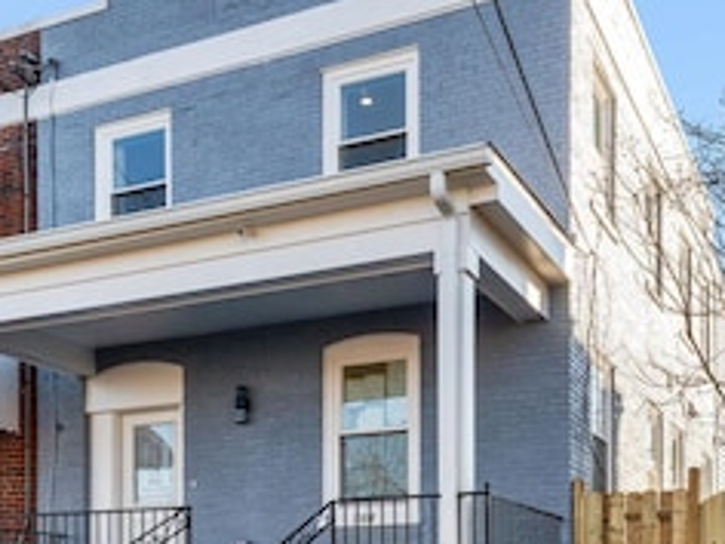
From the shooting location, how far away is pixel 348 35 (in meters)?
13.3

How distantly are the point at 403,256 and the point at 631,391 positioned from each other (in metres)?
5.40

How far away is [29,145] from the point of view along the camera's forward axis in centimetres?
1522

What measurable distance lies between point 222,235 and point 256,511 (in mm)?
3195

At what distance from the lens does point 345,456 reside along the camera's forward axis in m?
12.9

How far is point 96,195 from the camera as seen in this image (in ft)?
48.0

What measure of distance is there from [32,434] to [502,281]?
6035 millimetres

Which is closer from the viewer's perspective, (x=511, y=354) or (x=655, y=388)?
(x=511, y=354)

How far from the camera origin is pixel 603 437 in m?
13.5

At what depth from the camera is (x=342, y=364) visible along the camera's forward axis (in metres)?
13.0

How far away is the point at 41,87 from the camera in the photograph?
49.7 ft

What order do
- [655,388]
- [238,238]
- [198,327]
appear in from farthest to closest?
[655,388] → [198,327] → [238,238]

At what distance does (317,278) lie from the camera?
11012 millimetres

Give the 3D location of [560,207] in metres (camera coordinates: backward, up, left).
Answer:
(-12.42, 0.58, -1.77)

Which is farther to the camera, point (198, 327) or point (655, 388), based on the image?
point (655, 388)

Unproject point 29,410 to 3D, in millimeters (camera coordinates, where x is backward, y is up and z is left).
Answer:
(-14657, -1474, 3550)

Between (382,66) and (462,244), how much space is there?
137 inches

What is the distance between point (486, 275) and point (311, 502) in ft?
10.7

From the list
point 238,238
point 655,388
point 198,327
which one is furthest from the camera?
point 655,388

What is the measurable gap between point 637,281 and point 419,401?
12.3ft

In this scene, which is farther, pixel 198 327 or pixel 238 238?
pixel 198 327

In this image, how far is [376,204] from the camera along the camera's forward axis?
1058cm

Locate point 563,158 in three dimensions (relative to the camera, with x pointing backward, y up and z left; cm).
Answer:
(-1237, 101, -179)
